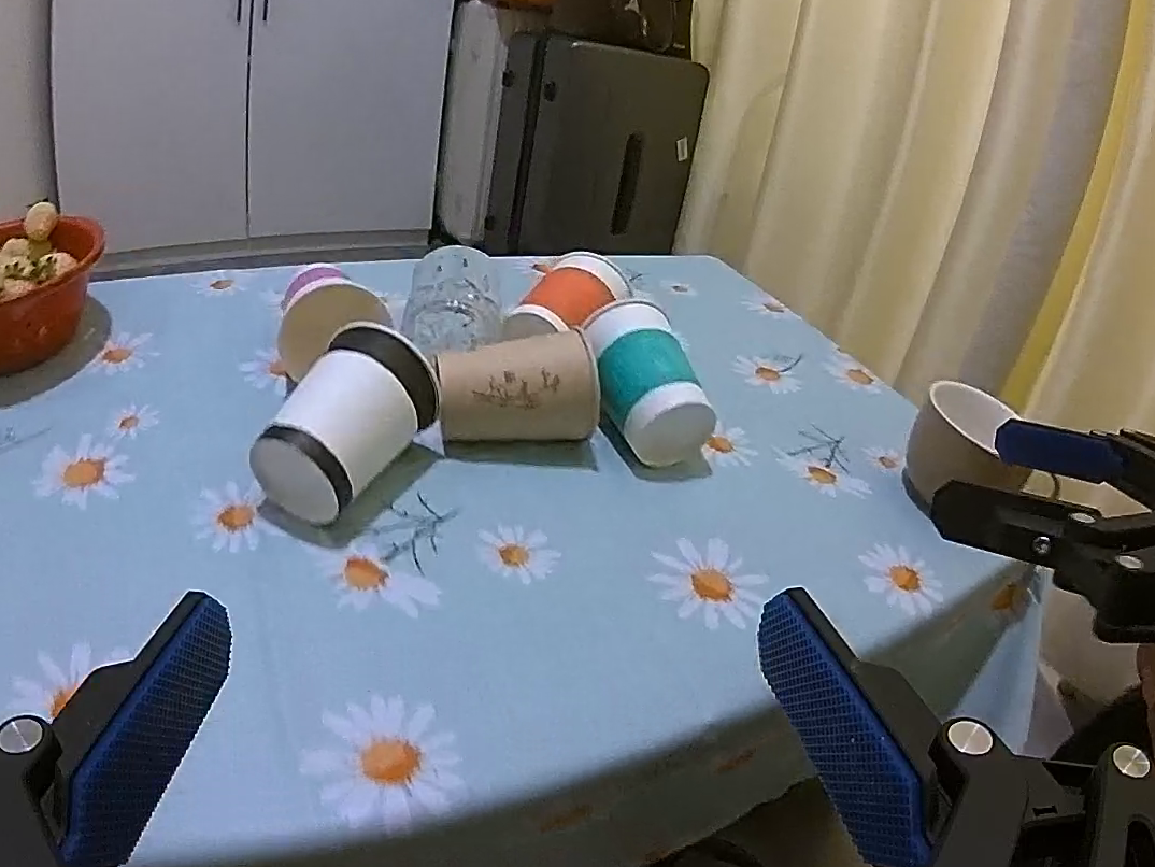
compared to the black-banded white paper cup at [361, 404], the orange cup at [582, 283] is more to the right in this shot.
the depth move for the black-banded white paper cup at [361, 404] to reach the orange cup at [582, 283], relative to the camera, is farther
